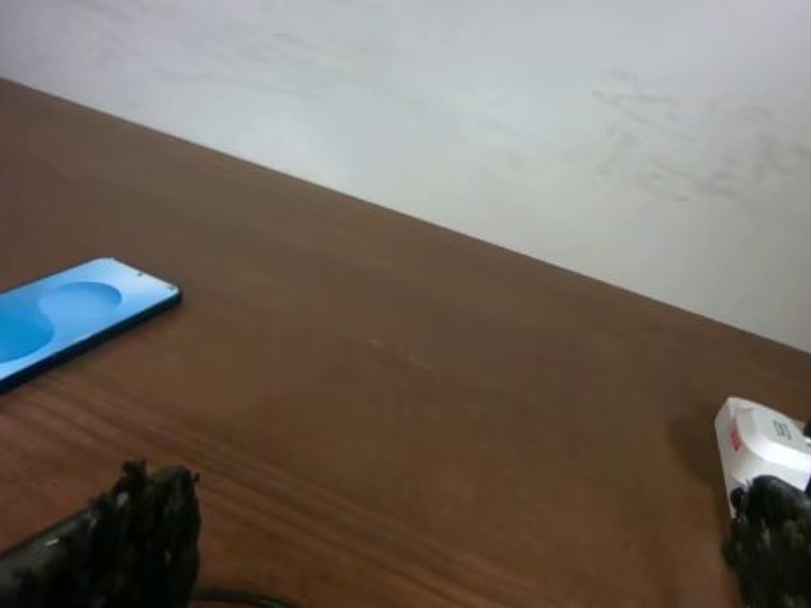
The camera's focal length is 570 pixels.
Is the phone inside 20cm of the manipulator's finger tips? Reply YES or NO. NO
